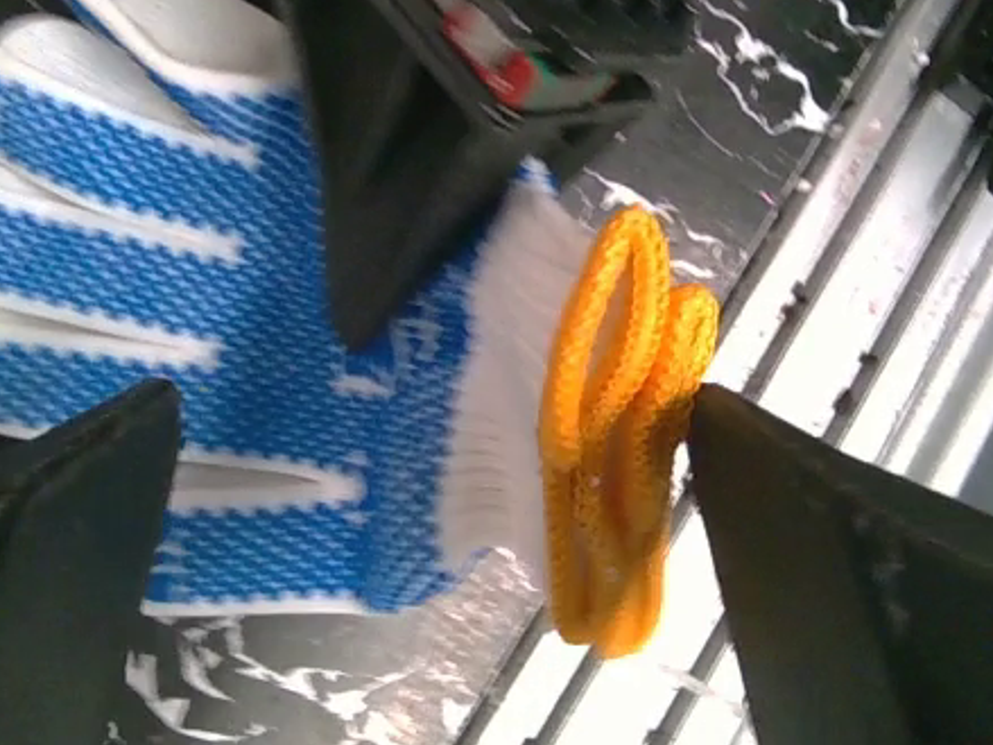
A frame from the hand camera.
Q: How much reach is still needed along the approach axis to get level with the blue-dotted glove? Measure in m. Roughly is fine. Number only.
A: 0.07
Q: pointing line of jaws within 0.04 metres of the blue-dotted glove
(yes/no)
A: No.
